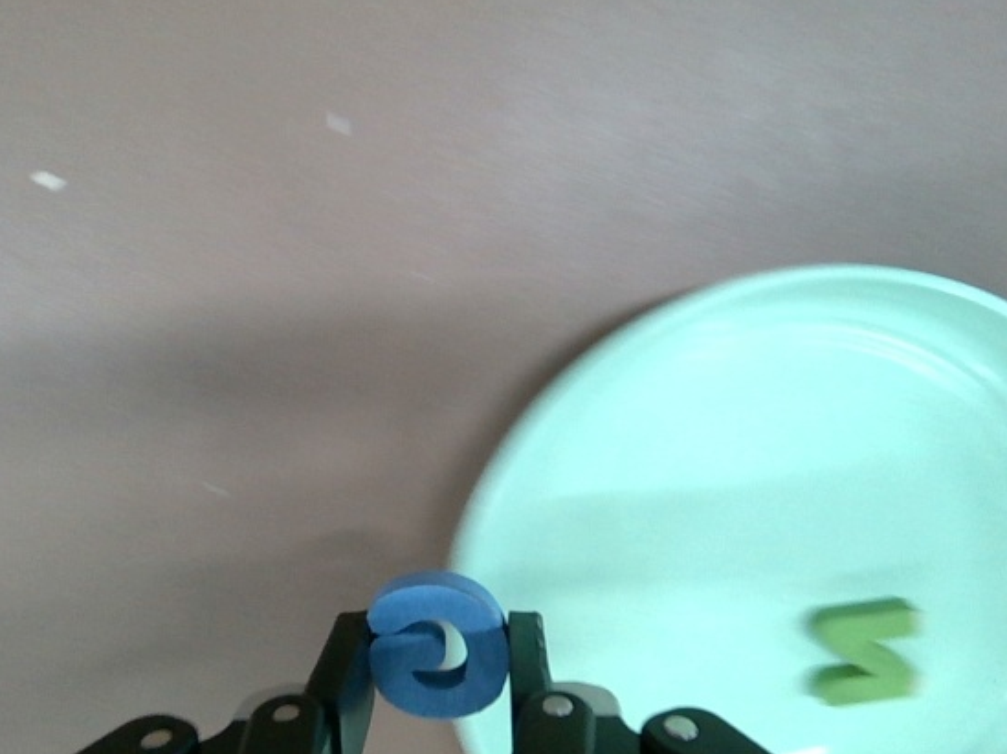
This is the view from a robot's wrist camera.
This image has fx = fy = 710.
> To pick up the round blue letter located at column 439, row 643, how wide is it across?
0.029 m
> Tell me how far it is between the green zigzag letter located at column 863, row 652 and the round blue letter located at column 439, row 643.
0.142 m
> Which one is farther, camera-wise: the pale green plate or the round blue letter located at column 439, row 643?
The pale green plate
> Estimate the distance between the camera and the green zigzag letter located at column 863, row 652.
0.211 m
